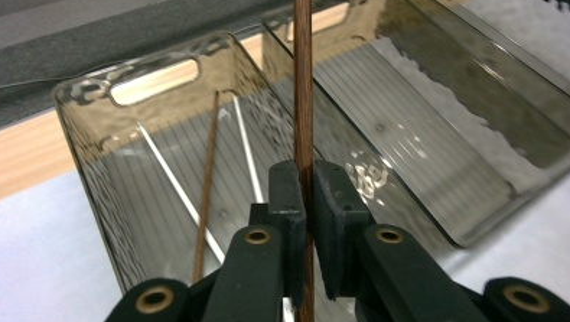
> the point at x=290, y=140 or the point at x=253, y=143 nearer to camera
the point at x=290, y=140
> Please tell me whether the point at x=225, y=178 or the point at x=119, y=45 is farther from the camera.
the point at x=119, y=45
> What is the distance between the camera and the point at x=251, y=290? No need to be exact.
about 5 cm
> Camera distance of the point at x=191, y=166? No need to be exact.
about 29 cm
